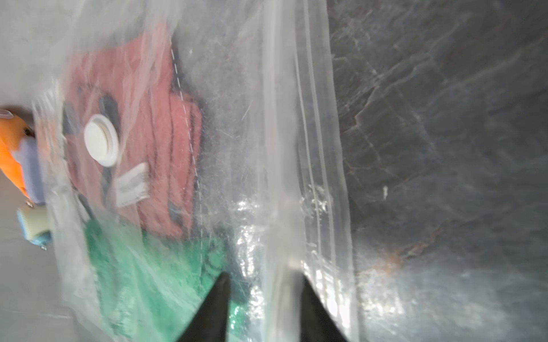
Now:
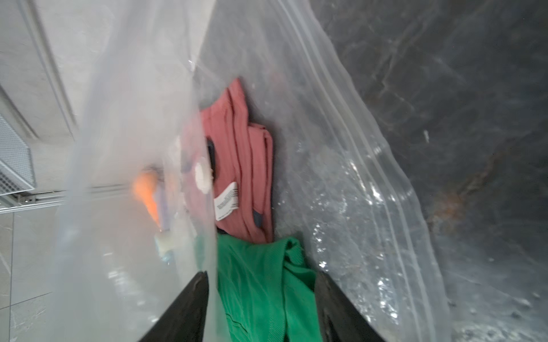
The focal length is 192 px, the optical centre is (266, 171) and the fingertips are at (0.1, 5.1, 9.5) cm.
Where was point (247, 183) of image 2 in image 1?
[164, 168]
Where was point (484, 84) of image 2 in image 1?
[450, 160]
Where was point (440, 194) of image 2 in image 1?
[383, 252]
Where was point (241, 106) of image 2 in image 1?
[164, 62]
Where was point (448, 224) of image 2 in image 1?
[382, 279]
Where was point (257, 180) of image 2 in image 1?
[178, 166]
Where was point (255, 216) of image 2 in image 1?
[171, 209]
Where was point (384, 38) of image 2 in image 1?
[369, 66]
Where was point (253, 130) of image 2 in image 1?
[177, 100]
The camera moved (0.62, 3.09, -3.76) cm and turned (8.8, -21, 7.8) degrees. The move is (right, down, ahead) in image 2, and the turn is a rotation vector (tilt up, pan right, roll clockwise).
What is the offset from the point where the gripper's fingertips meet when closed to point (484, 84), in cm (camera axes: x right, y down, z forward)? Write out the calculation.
Same point in image 1: (450, 160)
Lens distortion: small
Corrected for the turn = (450, 160) rotated by (-8.8, 21, -7.8) degrees = (664, 144)
Disparity in x = 664 - 484 = 180 px
Pixels from centre = 664 - 266 = 398 px
Depth = (focal length * move right - pixels from centre * move ahead) / disparity = (192 * 0.62 - 398 * (-3.76)) / 180 = (119.04 - (-1496.48)) / 180 = 1615.52 / 180 = 9.0 cm
Right of the camera ~ 10.3 cm
Down from the camera ~ -3.8 cm
From the fingertips = (right, down, depth) - fingertips = (10.3, -3.8, 9.0) - (0.1, 5.1, 9.5) = (10.2, -8.9, -0.5) cm
If I closed now, would that point be between the fingertips? no
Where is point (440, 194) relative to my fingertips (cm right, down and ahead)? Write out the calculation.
Same point in image 1: (383, 252)
Lens distortion: small
Corrected for the turn = (383, 252) rotated by (-8.8, 21, -7.8) degrees = (559, 303)
Disparity in x = 559 - 440 = 119 px
Pixels from centre = 559 - 266 = 293 px
Depth = (focal length * move right - pixels from centre * move ahead) / disparity = (192 * 0.62 - 293 * (-3.76)) / 119 = (119.04 - (-1101.68)) / 119 = 1220.72 / 119 = 10.3 cm
Right of the camera = (x - centre x) * depth / focal length = (440 - 266) * 10.3 / 192 = 9.3 cm
Down from the camera = (y - centre y) * depth / focal length = (194 - 171) * 10.3 / 192 = 1.2 cm
From the fingertips = (right, down, depth) - fingertips = (9.3, 1.2, 10.3) - (0.1, 5.1, 9.5) = (9.2, -3.9, 0.8) cm
If I closed now, would that point be between the fingertips? no
